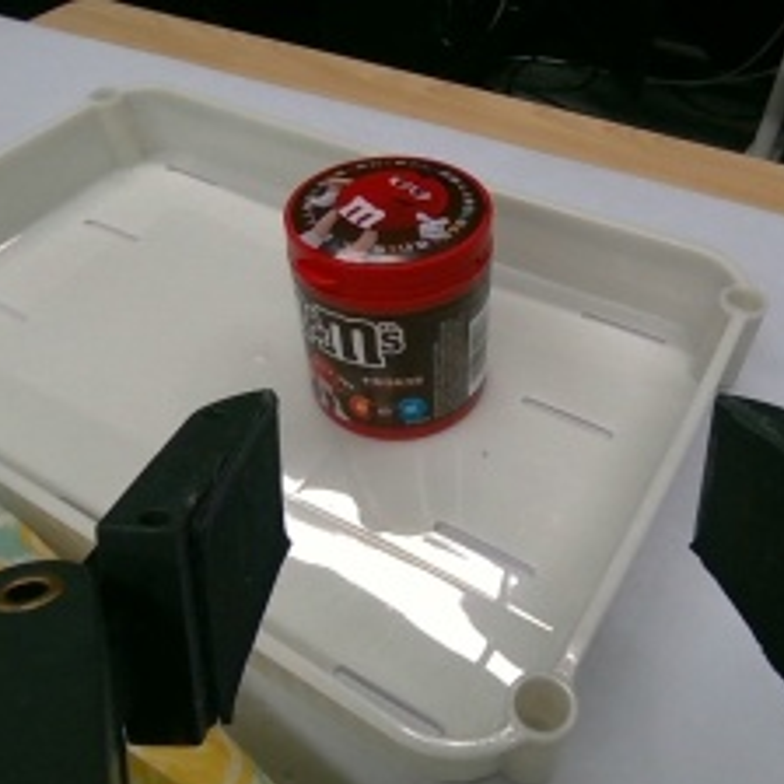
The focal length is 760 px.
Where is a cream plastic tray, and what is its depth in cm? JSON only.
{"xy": [57, 306], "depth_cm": 31.8}
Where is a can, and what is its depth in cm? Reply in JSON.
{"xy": [386, 218], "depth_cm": 22.3}
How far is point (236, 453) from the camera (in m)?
0.086
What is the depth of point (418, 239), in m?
0.217
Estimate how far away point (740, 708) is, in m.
0.205
